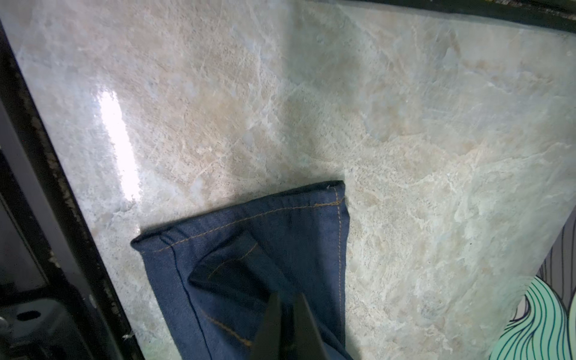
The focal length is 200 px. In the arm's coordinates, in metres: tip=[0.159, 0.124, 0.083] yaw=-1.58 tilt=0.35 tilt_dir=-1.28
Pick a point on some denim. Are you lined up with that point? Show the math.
Denim: pixel (255, 249)
Spot straight below the gripper: (254, 220)
Error right in the picture ≈ -0.002 m
Error up in the picture ≈ -0.022 m
Picture right, in the arm's axes = (cos(yaw), sin(yaw)) = (cos(-1.58), sin(-1.58)) = (-0.009, -1.000)
Picture up, in the arm's axes = (-sin(yaw), cos(yaw)) = (1.000, -0.009)
Move = error right * picture right + error up * picture up = -0.002 * (-0.009, -1.000) + (-0.022) * (1.000, -0.009) = (-0.022, 0.002) m
New position = tip + move = (0.159, 0.124) + (-0.022, 0.002) = (0.137, 0.126) m
Distance to move = sqrt((-0.022)^2 + 0.002^2) = 0.022 m
Lined up (within 0.02 m)? 0.022 >= 0.02, so no
